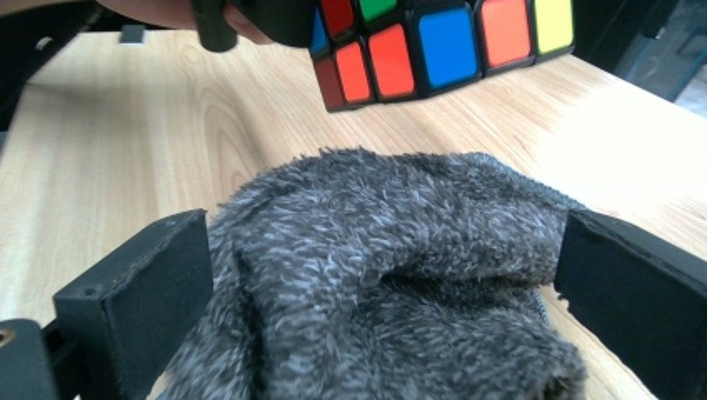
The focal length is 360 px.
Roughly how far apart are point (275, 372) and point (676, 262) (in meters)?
0.082

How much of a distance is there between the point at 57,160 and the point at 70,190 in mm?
32

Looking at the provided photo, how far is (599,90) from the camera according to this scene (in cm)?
40.2

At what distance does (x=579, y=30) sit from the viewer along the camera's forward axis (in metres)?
1.156

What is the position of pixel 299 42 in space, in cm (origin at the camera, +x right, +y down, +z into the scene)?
(-1.7, -5.0, 11.5)

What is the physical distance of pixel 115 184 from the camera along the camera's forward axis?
210 mm

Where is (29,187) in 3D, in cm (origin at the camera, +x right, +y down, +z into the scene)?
(-18.0, -0.7, 20.0)

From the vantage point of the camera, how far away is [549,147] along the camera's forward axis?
0.975 feet

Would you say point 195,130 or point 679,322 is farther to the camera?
point 195,130

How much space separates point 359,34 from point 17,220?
0.658ft

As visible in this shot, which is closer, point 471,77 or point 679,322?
point 679,322

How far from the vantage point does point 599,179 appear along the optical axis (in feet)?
0.890

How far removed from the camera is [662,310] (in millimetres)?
65

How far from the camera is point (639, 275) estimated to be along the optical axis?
0.227 ft

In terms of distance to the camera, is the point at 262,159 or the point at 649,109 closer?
the point at 262,159

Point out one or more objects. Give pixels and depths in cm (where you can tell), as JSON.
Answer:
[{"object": "cube", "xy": [434, 45], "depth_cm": 8.2}, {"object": "crumpled grey fleecy cloth", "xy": [376, 250]}]

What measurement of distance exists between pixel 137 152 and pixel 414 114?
0.213 meters

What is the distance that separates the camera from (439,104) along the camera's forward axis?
333 millimetres
